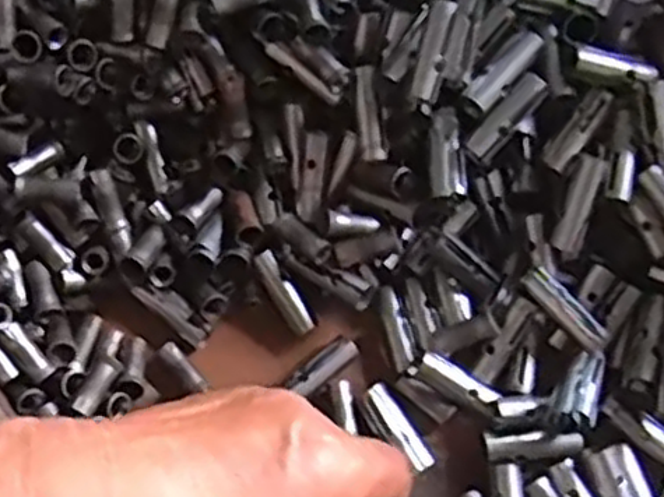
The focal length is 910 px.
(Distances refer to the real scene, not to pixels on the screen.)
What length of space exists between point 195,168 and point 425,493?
0.525 feet

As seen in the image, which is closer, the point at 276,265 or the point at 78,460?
the point at 78,460

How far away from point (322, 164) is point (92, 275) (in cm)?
10.3

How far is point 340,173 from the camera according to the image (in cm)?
37.4

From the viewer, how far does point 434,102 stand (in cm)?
35.1

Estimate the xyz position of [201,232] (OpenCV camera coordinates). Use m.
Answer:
(-0.052, -0.006, 0.359)

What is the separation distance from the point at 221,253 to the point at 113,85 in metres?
0.079

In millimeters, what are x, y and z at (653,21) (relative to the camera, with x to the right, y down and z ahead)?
(129, -91, 379)

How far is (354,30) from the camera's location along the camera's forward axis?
36.0 cm

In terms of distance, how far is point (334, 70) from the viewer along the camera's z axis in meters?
0.352

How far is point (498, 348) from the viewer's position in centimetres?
35.9

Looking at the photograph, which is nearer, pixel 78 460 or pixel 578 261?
pixel 78 460

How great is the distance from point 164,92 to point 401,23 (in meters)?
0.099

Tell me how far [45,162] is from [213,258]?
0.271ft

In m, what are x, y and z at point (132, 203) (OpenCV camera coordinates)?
(-0.083, -0.019, 0.376)

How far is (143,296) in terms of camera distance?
1.204 ft

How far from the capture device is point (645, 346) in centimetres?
35.5

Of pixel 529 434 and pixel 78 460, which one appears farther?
pixel 529 434

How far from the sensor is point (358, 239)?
0.357 metres

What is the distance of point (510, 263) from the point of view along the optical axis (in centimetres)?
37.8

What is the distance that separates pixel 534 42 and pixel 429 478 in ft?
0.564
